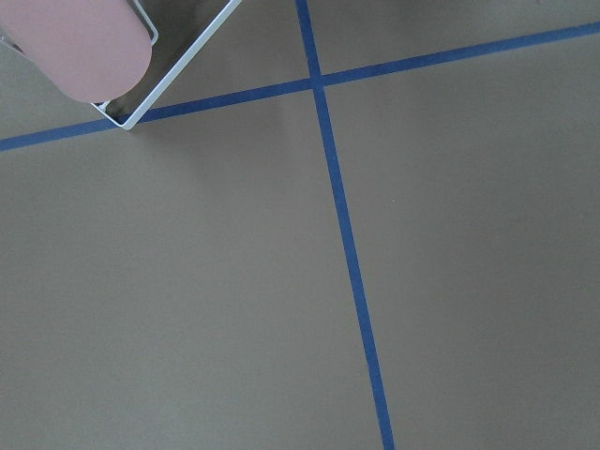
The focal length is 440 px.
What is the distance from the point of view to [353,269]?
381 mm

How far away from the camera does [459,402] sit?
0.381 metres

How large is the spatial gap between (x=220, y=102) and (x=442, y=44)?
7.87 inches

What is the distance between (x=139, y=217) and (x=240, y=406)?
0.187 m

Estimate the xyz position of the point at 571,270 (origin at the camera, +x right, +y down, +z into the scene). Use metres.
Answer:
(0.237, 0.038, 0.381)

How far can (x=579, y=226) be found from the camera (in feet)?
1.250

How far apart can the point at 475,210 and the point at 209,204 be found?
0.232 m

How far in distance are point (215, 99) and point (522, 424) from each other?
39.1 centimetres

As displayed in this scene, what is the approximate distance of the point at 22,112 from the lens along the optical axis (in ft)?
1.249

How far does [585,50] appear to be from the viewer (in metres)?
0.381

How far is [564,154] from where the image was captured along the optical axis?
0.381m

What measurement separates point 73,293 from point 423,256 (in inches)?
12.08

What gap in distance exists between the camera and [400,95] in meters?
0.381

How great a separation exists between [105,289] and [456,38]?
1.234ft

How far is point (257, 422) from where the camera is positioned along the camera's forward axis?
0.380 m

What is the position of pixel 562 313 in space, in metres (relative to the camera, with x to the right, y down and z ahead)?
(0.230, 0.075, 0.381)

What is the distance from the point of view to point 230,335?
38.0cm

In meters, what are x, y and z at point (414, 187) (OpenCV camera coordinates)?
(0.100, -0.035, 0.381)
